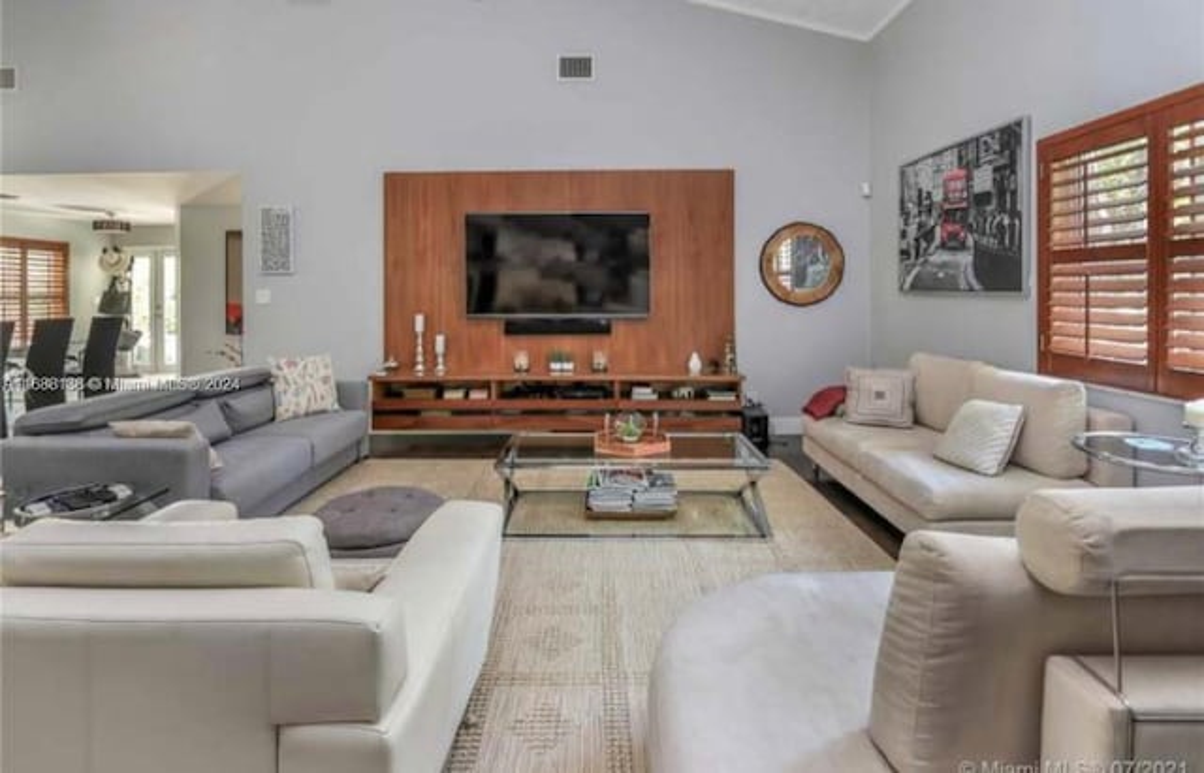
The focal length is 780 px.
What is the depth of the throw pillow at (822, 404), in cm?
520.7
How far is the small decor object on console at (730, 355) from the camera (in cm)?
666.8
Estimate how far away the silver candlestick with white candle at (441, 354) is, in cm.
665.6
